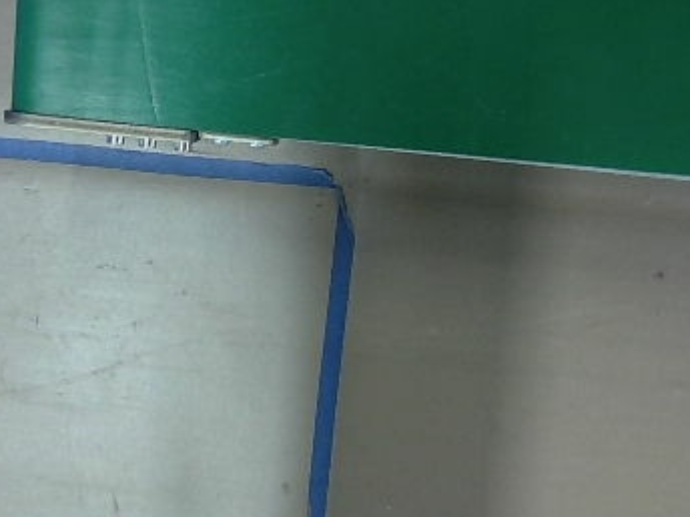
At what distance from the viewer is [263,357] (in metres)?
0.476

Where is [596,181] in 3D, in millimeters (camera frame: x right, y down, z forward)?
(125, -39, 468)

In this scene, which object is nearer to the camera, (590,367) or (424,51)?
(424,51)

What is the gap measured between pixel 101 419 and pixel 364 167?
0.614ft

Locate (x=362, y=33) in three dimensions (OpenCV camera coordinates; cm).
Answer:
(0.7, -9.3, 38.1)

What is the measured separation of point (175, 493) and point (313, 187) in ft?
0.579

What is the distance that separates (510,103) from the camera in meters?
0.389

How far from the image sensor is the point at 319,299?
472 mm

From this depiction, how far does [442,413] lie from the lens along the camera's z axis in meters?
0.486

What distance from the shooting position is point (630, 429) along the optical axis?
1.618ft

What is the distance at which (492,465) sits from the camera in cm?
49.3

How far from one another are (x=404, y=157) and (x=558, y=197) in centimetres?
8.0

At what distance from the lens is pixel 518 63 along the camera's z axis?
0.386 m

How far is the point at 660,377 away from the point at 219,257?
0.235 meters

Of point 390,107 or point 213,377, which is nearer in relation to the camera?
point 390,107

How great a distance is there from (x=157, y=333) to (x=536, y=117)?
21.6 centimetres

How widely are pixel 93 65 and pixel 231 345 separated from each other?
0.540ft

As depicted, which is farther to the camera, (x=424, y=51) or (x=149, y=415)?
(x=149, y=415)

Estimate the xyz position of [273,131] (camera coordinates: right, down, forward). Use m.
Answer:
(-0.030, -0.053, 0.385)

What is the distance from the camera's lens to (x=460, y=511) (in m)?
0.497

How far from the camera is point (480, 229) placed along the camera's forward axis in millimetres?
470
